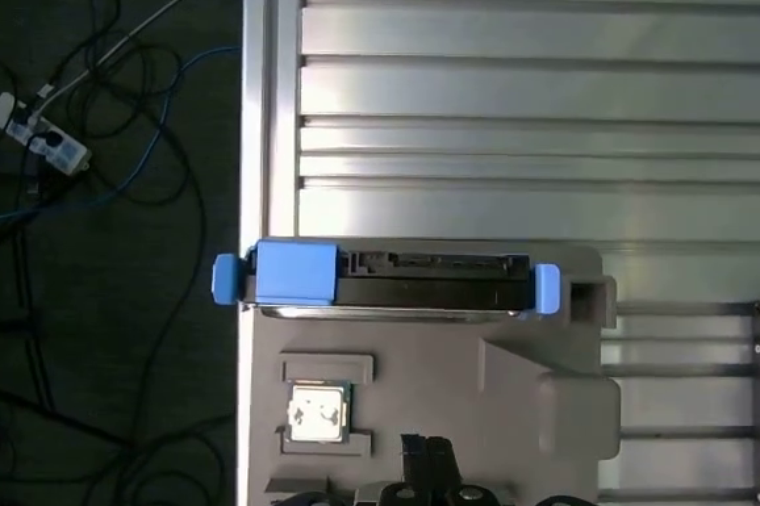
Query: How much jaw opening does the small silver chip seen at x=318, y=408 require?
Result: 3.4 cm
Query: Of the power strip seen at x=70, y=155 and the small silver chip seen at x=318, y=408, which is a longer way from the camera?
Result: The power strip
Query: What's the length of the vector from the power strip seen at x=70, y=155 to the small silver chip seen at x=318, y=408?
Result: 106.0 cm
